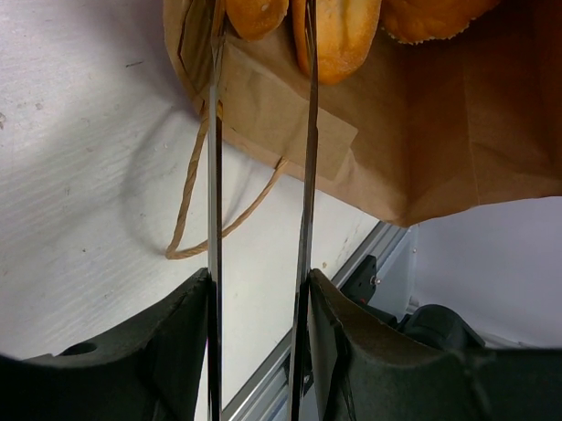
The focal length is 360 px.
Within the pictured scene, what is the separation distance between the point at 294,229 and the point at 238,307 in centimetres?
8.6

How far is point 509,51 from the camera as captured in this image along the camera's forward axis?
0.951 ft

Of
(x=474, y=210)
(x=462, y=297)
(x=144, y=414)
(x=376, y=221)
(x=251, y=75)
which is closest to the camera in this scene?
(x=144, y=414)

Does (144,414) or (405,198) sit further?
(405,198)

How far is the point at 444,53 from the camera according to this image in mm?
314

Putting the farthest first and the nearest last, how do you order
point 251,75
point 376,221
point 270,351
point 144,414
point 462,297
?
point 462,297, point 376,221, point 270,351, point 251,75, point 144,414

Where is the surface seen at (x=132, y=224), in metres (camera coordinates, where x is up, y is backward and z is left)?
(-0.007, -0.192, 0.080)

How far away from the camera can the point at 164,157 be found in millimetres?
198

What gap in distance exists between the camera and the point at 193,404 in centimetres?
10.1

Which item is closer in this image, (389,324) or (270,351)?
(270,351)

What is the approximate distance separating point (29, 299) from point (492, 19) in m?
0.39

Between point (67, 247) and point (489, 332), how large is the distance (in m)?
0.74

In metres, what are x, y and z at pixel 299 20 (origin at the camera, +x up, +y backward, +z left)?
(0.124, -0.232, -0.012)

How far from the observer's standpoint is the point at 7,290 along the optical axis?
0.15 m

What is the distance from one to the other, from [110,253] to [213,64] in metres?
0.12

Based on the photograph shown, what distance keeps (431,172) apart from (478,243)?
401 mm

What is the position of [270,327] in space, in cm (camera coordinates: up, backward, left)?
(-10.9, -33.0, 1.0)

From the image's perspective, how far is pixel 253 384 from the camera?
32.7cm

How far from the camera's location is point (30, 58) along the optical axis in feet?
0.46

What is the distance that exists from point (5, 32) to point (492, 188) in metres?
0.26

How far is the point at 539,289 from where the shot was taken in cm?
57.5

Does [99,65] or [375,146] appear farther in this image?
[375,146]

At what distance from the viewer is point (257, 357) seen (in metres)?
0.32
